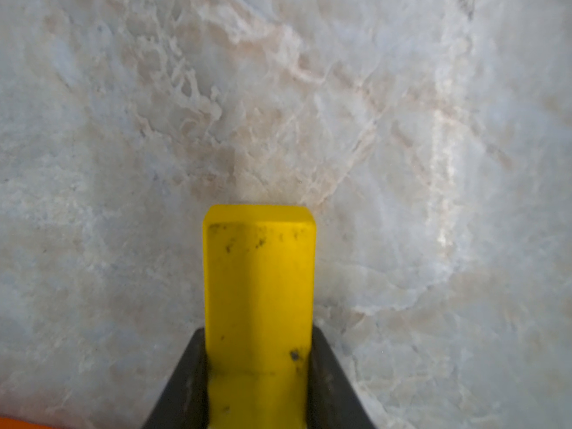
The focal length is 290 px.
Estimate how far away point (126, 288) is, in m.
0.106
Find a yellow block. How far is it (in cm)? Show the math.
Position in the image: (260, 240)
Edges: (205, 318), (311, 318)
Span in the image = 311 - 205 = 106 px
Real span ≈ 2.9 cm
Depth = focal length * real span / span in the image = 290 * 2.9 / 106 = 7.9 cm
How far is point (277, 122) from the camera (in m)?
0.085
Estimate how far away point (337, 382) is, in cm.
7.0
